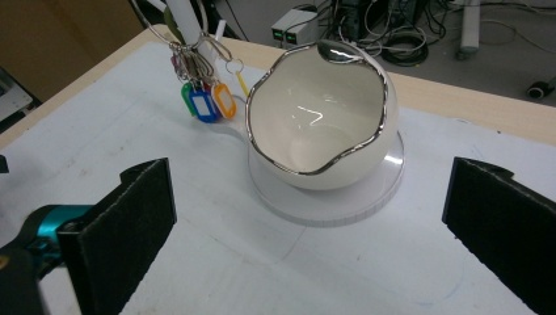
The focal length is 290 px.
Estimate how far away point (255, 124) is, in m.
0.266
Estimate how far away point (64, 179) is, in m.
0.369
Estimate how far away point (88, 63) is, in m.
1.638
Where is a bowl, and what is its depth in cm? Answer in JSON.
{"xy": [321, 116], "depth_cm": 30.6}
